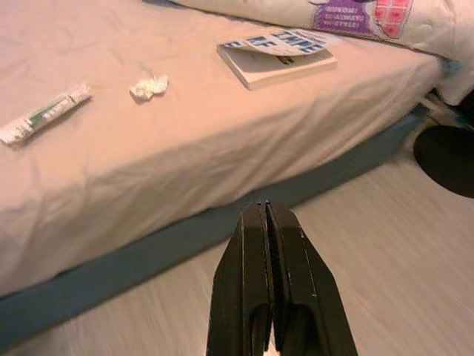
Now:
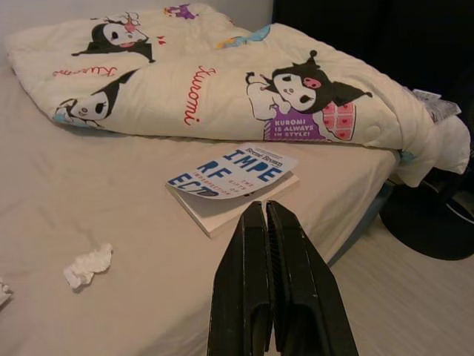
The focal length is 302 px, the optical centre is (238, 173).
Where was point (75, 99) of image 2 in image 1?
out of view
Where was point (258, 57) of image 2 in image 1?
out of view
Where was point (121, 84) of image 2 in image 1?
out of view
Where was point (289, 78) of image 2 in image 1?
out of view
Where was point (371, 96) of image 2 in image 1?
out of view
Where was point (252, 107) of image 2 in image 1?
out of view
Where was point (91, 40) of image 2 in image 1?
out of view
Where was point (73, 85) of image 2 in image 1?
out of view
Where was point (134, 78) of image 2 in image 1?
out of view
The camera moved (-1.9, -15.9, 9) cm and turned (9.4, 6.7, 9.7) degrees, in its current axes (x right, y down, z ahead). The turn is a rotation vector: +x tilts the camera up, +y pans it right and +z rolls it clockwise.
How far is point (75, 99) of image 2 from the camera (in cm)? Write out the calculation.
Match in image 1: out of view, so can't triangulate
Depth ~ 64.3 cm
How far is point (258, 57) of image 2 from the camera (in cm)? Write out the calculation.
Match in image 1: out of view, so can't triangulate
Depth ~ 73.8 cm
